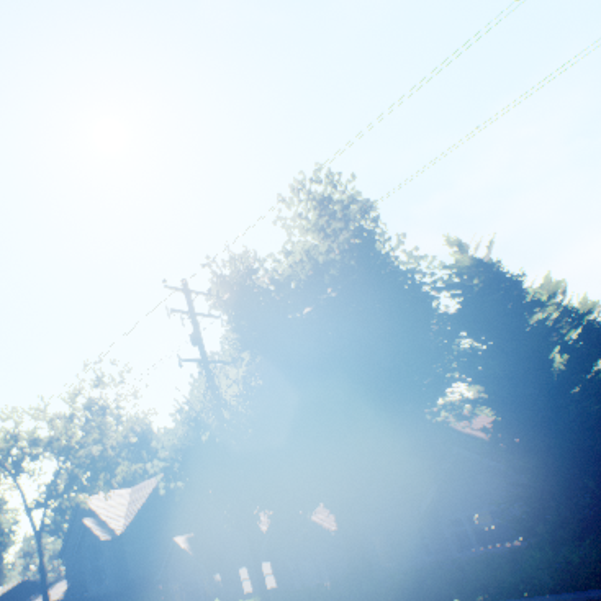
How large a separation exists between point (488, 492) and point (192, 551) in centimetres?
1892

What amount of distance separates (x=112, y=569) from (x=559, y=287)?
35092 millimetres

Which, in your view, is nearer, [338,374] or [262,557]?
[338,374]

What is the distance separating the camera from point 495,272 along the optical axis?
16115mm

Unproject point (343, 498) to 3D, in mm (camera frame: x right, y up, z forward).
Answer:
(1194, -6013, 15543)

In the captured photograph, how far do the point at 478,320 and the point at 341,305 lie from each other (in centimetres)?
440

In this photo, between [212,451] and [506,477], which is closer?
[212,451]

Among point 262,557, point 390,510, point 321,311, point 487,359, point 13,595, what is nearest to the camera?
point 321,311

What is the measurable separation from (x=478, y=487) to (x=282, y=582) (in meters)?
12.2

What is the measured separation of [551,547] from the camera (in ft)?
44.0

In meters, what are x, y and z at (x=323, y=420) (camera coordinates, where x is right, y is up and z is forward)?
(0.55, -3.37, 14.41)

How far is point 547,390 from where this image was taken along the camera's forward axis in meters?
15.9

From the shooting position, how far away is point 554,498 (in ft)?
51.5

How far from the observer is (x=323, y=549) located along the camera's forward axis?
26096 millimetres

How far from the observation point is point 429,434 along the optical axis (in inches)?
672

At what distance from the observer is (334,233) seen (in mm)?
16229

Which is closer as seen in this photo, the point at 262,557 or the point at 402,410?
the point at 402,410

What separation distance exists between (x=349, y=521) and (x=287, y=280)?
9157 mm

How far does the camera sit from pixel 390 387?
16415mm

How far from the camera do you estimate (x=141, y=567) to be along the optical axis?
125ft

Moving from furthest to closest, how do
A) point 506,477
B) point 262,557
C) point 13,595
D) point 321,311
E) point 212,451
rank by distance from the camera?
point 13,595 → point 262,557 → point 506,477 → point 212,451 → point 321,311

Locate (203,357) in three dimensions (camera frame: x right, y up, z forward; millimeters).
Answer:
(-3105, -1887, 16108)

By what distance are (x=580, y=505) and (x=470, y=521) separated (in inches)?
802
